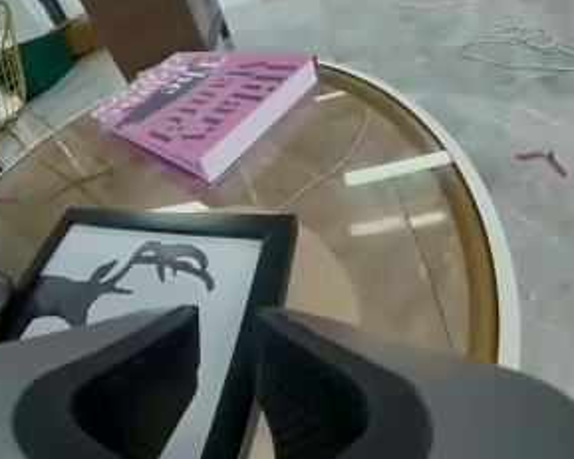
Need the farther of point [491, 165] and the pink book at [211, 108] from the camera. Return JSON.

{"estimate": "point [491, 165]"}

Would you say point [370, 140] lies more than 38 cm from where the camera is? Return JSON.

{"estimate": false}

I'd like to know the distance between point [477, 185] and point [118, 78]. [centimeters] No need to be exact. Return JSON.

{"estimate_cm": 239}

